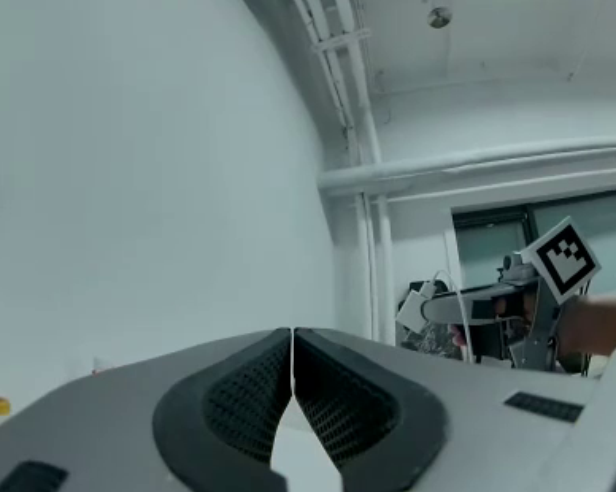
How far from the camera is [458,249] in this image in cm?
232.5

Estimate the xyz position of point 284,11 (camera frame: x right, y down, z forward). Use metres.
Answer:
(-0.160, -1.916, 1.413)

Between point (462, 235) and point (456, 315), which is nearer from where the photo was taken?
point (456, 315)

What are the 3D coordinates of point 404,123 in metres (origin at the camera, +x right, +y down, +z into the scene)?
(1.026, -1.258, 2.215)

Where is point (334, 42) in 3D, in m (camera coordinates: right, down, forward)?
(0.211, -1.432, 1.332)

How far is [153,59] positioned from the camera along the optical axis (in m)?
0.48

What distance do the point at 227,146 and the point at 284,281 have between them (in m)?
0.75

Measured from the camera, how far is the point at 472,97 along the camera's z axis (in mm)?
2031

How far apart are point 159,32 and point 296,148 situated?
1193mm

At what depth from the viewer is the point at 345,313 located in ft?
7.47

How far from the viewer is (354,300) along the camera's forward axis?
2266 mm

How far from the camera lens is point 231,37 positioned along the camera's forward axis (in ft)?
2.85

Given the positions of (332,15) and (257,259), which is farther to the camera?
(332,15)

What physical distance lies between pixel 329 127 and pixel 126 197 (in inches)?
94.96

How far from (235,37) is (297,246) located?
1.25 m

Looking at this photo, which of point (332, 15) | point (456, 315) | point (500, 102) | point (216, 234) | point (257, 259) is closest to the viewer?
point (456, 315)

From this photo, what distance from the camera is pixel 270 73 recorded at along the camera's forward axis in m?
1.28

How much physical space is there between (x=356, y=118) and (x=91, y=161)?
242.3cm

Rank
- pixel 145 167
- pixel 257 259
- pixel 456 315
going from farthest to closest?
pixel 257 259 > pixel 145 167 > pixel 456 315

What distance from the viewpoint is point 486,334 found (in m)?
0.25

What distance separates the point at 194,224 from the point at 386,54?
2.65m

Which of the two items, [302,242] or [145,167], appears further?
[302,242]

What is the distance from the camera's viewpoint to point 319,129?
2338 mm
